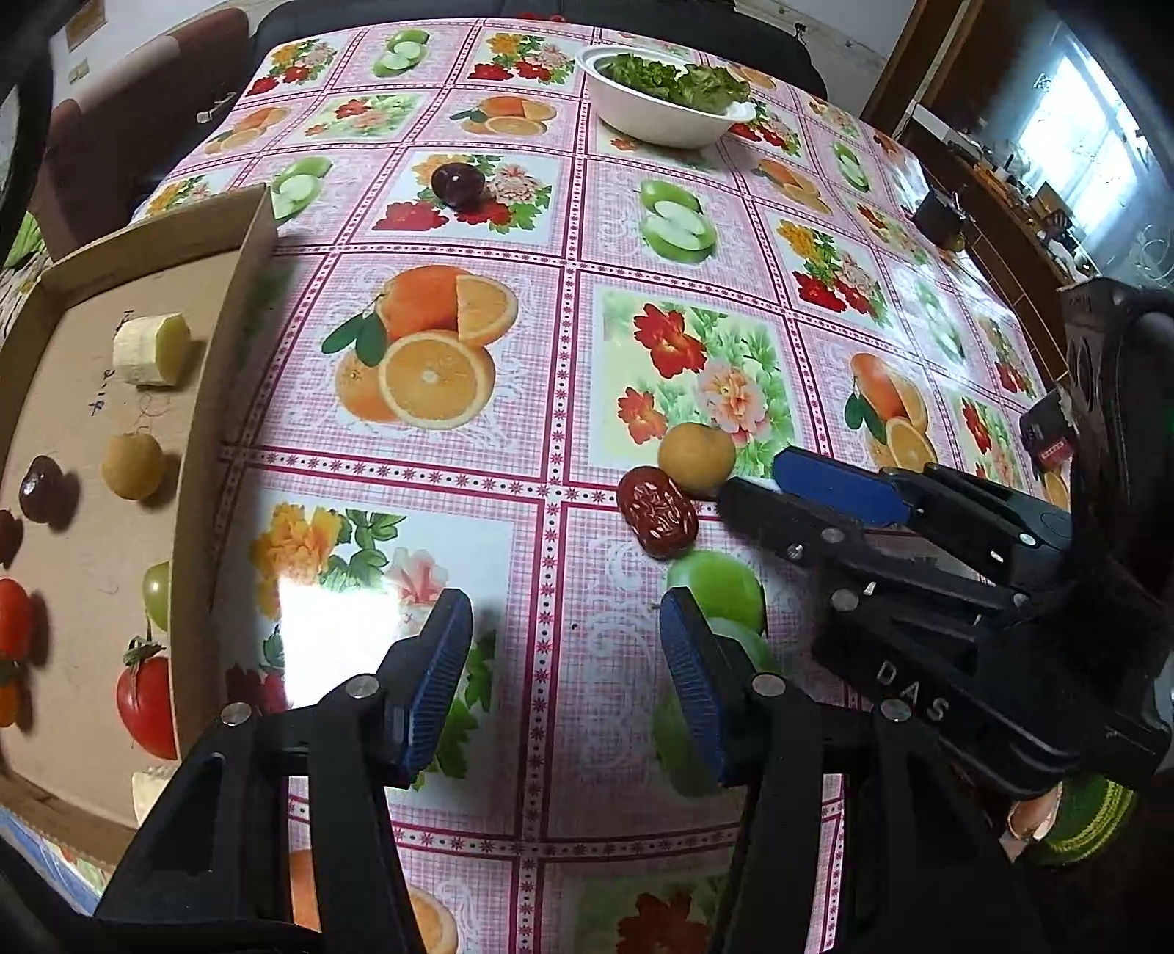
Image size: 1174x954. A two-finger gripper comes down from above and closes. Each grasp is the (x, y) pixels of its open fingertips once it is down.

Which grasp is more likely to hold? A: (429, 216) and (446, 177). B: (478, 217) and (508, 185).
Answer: A

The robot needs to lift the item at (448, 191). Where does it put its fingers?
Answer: [[410, 188], [505, 206]]

